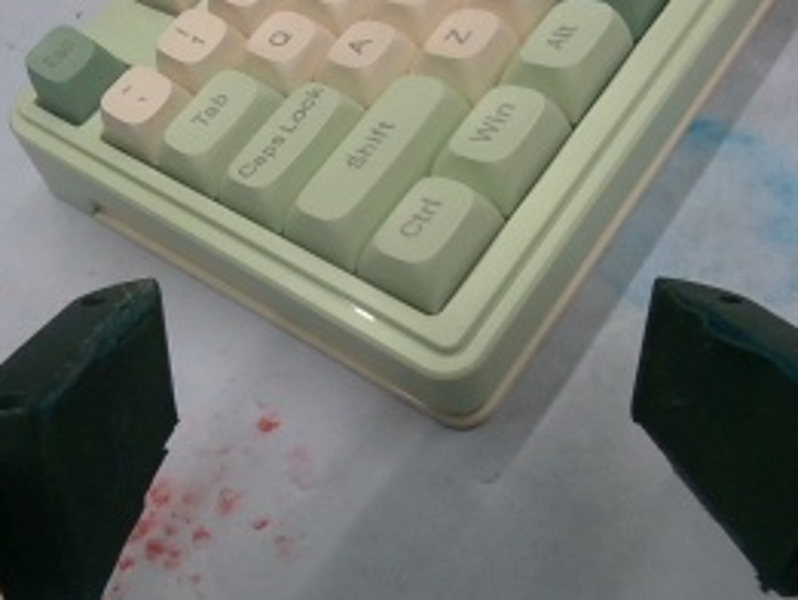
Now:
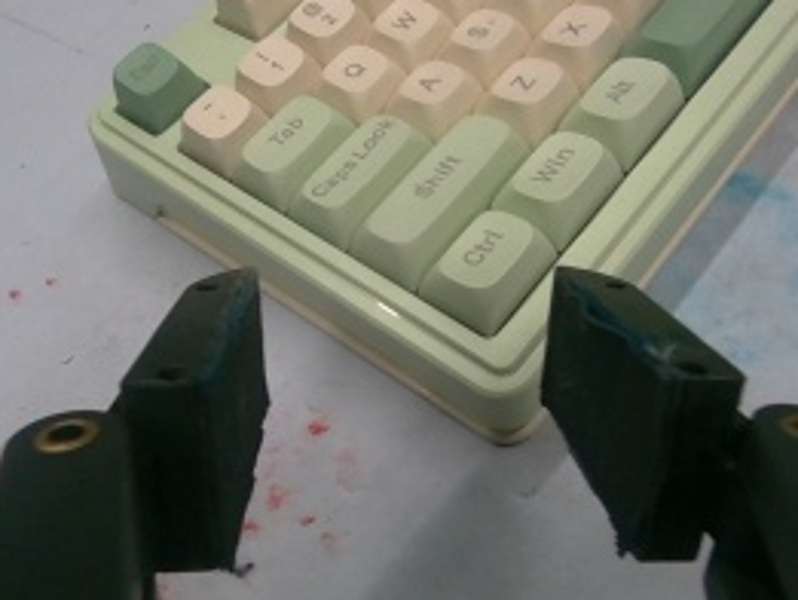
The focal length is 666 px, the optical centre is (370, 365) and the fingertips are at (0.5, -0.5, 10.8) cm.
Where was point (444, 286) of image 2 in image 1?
[382, 263]
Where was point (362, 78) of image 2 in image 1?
[288, 45]
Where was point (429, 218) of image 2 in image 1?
[362, 191]
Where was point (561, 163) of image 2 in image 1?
[501, 120]
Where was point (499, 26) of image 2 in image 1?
out of view
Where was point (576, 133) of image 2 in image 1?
[517, 86]
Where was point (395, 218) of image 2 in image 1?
[327, 194]
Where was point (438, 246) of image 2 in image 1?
[374, 220]
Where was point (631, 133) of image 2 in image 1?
[576, 81]
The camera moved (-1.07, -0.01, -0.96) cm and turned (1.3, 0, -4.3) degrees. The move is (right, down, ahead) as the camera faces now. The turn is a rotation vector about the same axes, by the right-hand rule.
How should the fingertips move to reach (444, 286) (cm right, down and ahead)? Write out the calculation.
Match in image 1: (382, 263)
Lens distortion: small
Without the rotation = (382, 263) rotated by (-1.3, 0, 4.3) degrees = (389, 280)
Disparity in x = 389 - 444 = -55 px
Pixels from centre = 389 - 370 = 19 px
Depth = (focal length · move right - pixels from centre · move ahead) / disparity = (666 · (-1.07) - 19 · (-0.96)) / (-55) = (-712.62 - (-18.24)) / (-55) = -694.38 / (-55) = 12.6 cm
Right of the camera = (x - centre x) · depth / focal length = (444 - 370) · 12.6 / 666 = 1.4 cm
Down from the camera = (y - centre y) · depth / focal length = (286 - 365) · 12.6 / 666 = -1.5 cm
Offset = (right, down, depth) - fingertips = (1.4, -1.5, 12.6) - (0.5, -0.5, 10.8) = (0.9, -1.0, 1.8) cm
Would the fingertips close on that exact spot? no
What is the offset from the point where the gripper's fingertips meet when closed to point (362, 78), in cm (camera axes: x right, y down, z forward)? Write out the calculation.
Match in image 1: (288, 45)
Lens distortion: small
Without the rotation = (288, 45) rotated by (-1.3, 0, 4.3) degrees = (312, 58)
Disparity in x = 312 - 362 = -50 px
Pixels from centre = 312 - 370 = -58 px
Depth = (focal length · move right - pixels from centre · move ahead) / disparity = (666 · (-1.07) - (-58) · (-0.96)) / (-50) = (-712.62 - 55.68) / (-50) = -768.3 / (-50) = 15.4 cm
Right of the camera = (x - centre x) · depth / focal length = (362 - 370) · 15.4 / 666 = -0.2 cm
Down from the camera = (y - centre y) · depth / focal length = (78 - 365) · 15.4 / 666 = -6.6 cm
Offset = (right, down, depth) - fingertips = (-0.2, -6.6, 15.4) - (0.5, -0.5, 10.8) = (-0.7, -6.1, 4.6) cm
Would the fingertips close on that exact spot? no
